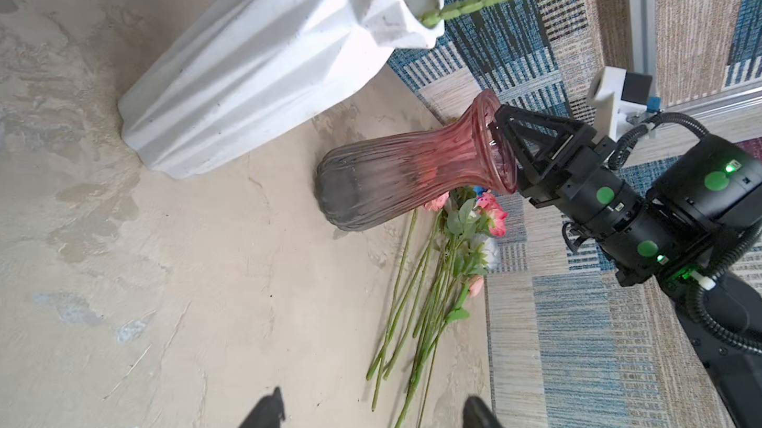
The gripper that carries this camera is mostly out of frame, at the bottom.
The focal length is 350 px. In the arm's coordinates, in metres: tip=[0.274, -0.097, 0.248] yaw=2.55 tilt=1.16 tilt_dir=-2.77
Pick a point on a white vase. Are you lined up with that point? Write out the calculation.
White vase: at (304, 29)
Where the gripper would land, going straight down: (75, 390)
Offset right in the image ~ -0.006 m (measured parallel to the ground, though from here the point appears right of the landing spot)
Offset up in the image ~ 0.149 m
Image right, in the arm's axes = (cos(yaw), sin(yaw)) = (cos(2.55), sin(2.55)) = (-0.830, 0.558)
Image up, in the arm's axes = (-sin(yaw), cos(yaw)) = (-0.558, -0.830)
Move = offset right * image right + offset up * image up = -0.006 * (-0.830, 0.558) + 0.149 * (-0.558, -0.830) = (-0.078, -0.127) m
Goal = tip + move = (0.274, -0.097) + (-0.078, -0.127) = (0.196, -0.224) m
Length of the move = sqrt((-0.078)**2 + (-0.127)**2) = 0.149 m
Lined up (within 0.02 m)? 0.149 >= 0.02, so no
